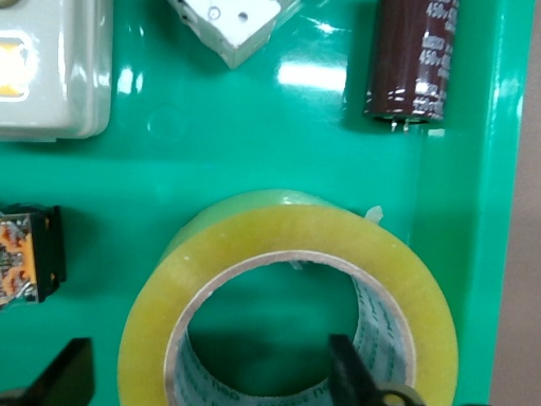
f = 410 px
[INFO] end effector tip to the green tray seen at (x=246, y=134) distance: 3in.
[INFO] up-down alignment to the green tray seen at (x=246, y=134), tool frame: 3in up.
